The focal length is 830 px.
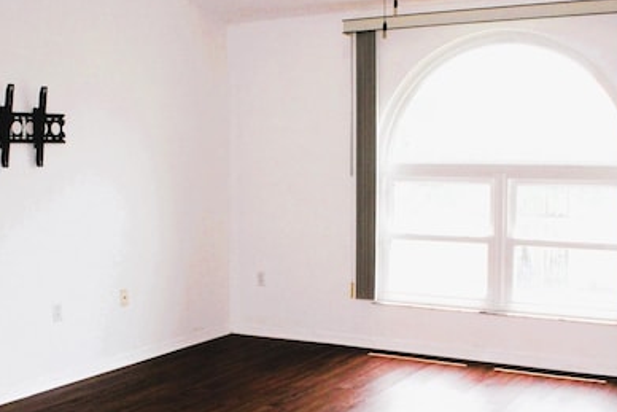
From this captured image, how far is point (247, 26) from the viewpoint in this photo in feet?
22.0

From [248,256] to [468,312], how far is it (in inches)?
74.2

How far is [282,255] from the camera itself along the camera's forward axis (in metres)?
6.64

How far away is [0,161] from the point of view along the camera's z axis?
4.83 metres

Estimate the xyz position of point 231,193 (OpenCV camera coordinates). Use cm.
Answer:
(-64, -10, 684)

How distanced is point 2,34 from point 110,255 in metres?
1.60

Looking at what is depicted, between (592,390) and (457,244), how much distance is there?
1473mm

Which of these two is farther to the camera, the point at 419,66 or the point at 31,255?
the point at 419,66

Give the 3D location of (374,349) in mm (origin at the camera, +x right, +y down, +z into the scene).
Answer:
(497, 1079, 6200)

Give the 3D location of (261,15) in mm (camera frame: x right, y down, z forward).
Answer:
(-365, -1481, 6518)

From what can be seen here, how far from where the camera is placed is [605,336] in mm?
5449

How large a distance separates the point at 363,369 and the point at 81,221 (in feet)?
6.96

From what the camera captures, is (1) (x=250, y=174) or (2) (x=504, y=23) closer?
(2) (x=504, y=23)

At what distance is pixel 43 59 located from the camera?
5.10 m

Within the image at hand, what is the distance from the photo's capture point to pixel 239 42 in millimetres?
6744

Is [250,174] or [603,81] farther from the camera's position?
[250,174]

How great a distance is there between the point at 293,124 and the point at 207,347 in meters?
1.86

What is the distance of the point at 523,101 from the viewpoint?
5.80 m

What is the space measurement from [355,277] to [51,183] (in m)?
2.36

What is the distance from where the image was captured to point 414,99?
6159 mm

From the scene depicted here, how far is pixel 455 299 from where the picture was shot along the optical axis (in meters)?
6.05
